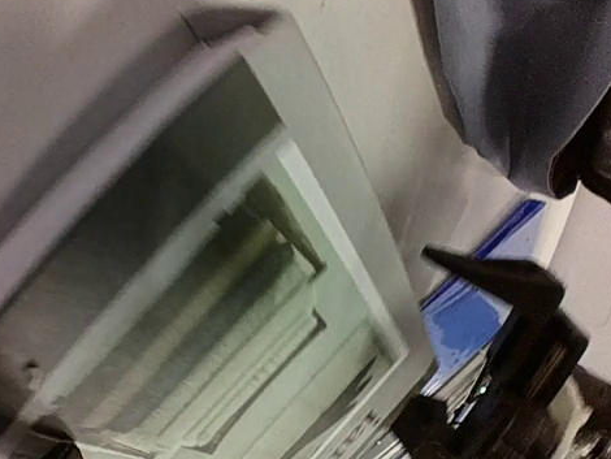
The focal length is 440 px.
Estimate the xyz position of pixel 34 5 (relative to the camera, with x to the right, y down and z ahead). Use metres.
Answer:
(-0.057, -0.050, 0.075)

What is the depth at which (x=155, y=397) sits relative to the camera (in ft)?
0.33

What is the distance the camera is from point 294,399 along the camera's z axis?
0.483 ft

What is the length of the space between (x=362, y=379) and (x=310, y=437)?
33 mm

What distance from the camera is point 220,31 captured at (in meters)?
0.11

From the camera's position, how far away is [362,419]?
20.1 cm

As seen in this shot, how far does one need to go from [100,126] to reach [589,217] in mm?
770

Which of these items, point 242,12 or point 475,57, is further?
point 475,57

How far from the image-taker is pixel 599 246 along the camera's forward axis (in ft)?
2.13

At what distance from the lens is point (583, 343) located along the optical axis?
196 millimetres

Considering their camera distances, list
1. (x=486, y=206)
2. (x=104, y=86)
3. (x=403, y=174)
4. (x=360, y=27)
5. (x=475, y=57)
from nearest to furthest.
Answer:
(x=104, y=86) → (x=360, y=27) → (x=475, y=57) → (x=403, y=174) → (x=486, y=206)

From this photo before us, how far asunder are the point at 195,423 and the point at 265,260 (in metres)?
0.05

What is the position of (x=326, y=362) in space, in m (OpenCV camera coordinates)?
(0.008, 0.046, 0.150)

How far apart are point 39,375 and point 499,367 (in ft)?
0.79

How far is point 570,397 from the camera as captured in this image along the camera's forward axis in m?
0.20

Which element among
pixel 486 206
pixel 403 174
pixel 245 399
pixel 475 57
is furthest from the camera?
pixel 486 206

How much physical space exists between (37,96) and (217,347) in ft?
0.25

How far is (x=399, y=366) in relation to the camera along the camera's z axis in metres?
0.20

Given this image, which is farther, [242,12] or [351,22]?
[351,22]

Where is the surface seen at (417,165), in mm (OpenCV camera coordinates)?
(56, -31, 214)

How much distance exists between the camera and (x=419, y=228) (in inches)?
9.59

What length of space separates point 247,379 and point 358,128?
0.10m
